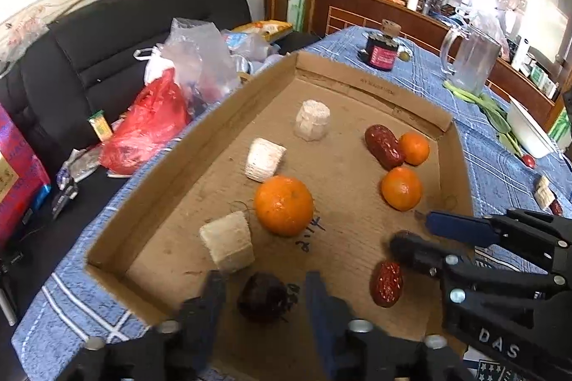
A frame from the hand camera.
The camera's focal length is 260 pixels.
Question: Drag the dark fruit at (x=387, y=279) horizontally toward the nearest side edge of the frame. Which of its sides is at the back, left or right?
Answer: left

Question: From the camera's view, which side of the orange at (x=283, y=202) should I push, right or left, to slide it toward the dark fruit at (x=387, y=279)?
Answer: left

